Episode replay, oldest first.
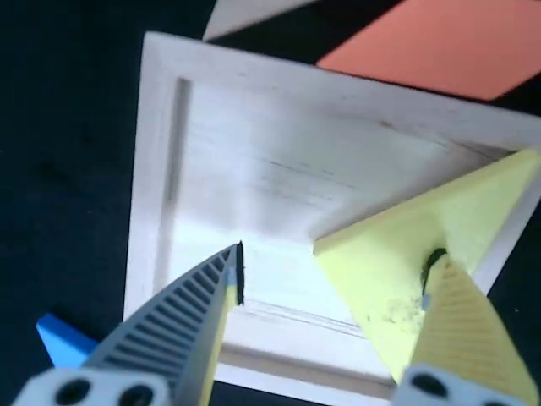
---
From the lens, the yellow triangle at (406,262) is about 12 centimeters away.
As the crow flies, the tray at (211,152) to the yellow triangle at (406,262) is 7 centimeters.
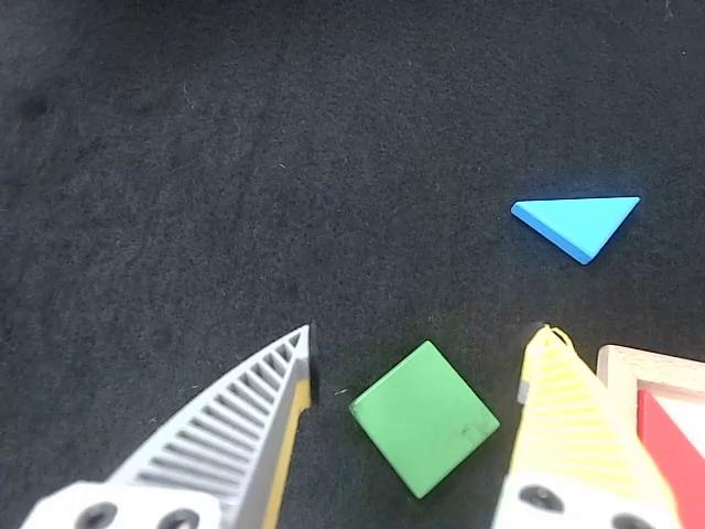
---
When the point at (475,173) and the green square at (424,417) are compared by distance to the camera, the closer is the green square at (424,417).
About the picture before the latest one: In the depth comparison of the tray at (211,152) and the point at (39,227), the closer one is the tray at (211,152).
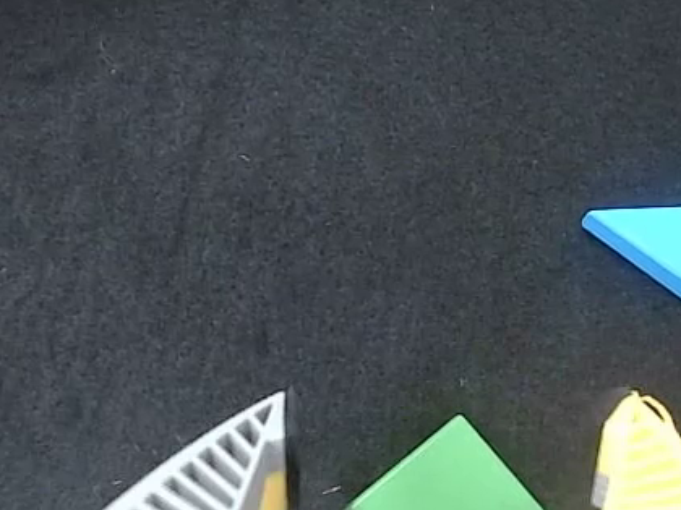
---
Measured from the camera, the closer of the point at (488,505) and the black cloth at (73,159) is the point at (488,505).
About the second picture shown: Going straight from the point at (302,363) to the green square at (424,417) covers 7 centimeters.
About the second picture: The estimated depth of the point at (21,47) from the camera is 23 centimeters.
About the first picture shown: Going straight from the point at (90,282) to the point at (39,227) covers 3 centimeters.
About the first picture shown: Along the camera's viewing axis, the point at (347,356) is 15 centimeters out.
